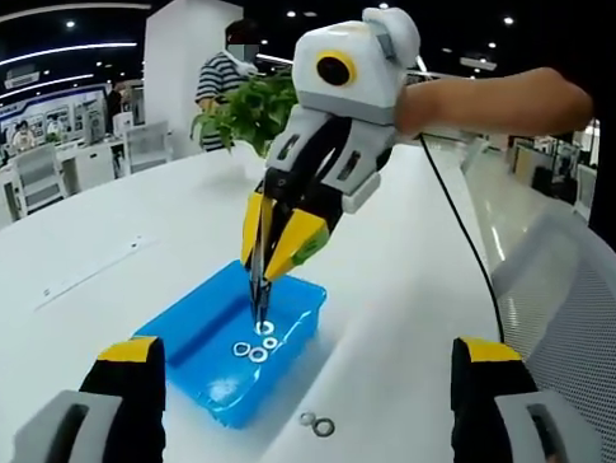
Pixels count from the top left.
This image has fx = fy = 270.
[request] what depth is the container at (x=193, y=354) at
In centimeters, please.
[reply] 24 cm
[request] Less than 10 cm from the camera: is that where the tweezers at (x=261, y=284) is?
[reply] No
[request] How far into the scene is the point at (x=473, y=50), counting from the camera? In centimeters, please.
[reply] 356 cm
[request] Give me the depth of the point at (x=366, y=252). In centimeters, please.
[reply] 45 cm
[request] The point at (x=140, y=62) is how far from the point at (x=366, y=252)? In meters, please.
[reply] 5.73 m
